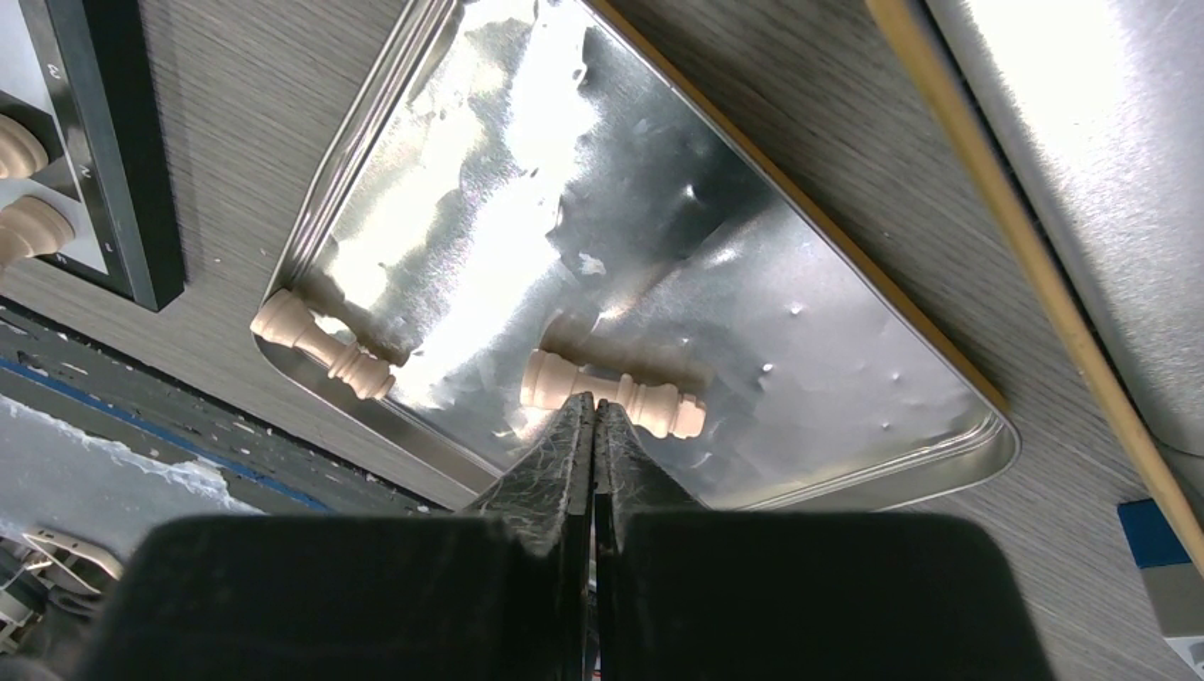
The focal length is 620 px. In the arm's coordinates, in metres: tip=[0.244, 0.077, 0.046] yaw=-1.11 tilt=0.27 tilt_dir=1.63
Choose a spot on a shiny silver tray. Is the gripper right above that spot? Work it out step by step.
Shiny silver tray: at (545, 212)
Where the gripper would land: (626, 314)
Gap right in the picture ≈ -0.022 m
Gap up in the picture ≈ 0.031 m
Picture right, in the arm's axes = (cos(yaw), sin(yaw)) = (cos(-1.11), sin(-1.11)) = (0.445, -0.896)
Picture up, in the arm's axes = (-sin(yaw), cos(yaw)) = (0.896, 0.445)
Move = gap right * picture right + gap up * picture up = -0.022 * (0.445, -0.896) + 0.031 * (0.896, 0.445) = (0.018, 0.034) m
Target = tip + move = (0.244, 0.077) + (0.018, 0.034) = (0.262, 0.111) m
Length of the move = sqrt(0.018^2 + 0.034^2) = 0.038 m
Lined up (within 0.02 m)? 0.038 >= 0.02, so no
